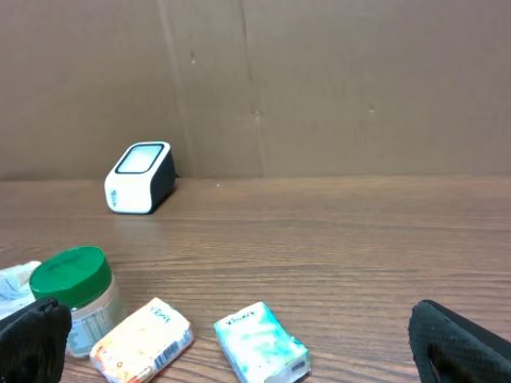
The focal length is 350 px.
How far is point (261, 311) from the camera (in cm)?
31.1
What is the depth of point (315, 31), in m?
0.532
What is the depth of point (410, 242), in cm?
42.0
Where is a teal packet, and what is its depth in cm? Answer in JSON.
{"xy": [268, 357], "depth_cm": 26.6}
